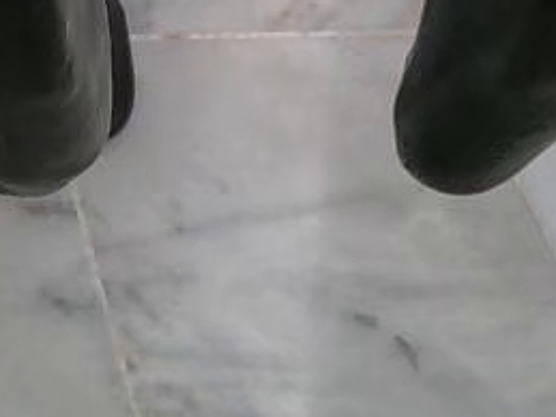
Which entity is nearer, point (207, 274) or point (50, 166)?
point (50, 166)

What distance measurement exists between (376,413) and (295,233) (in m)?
0.149

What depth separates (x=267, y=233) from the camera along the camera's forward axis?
623 mm

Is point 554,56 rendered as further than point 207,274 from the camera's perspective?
No

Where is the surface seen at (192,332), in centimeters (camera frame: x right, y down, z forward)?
(-6.4, 9.0, 62.0)

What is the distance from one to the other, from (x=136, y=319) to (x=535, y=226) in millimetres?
306

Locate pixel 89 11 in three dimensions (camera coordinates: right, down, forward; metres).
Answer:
(-0.017, -0.018, 0.075)

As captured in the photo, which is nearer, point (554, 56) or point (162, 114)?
point (554, 56)

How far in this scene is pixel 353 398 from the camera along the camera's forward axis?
2.112 ft

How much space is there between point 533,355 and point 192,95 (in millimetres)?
323

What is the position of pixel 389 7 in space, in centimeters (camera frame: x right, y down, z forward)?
(8.0, -14.7, 62.3)

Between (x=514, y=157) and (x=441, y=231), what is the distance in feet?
1.833

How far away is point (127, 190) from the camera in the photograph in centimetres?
60.4

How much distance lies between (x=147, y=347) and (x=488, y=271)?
0.853 ft

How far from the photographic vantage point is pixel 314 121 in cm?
62.1

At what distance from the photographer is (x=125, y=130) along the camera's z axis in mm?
600

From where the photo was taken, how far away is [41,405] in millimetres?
605

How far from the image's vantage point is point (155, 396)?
24.36 inches

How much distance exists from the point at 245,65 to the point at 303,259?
0.148m

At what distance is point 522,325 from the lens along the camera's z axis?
66.1 centimetres

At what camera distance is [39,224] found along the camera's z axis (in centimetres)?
59.6
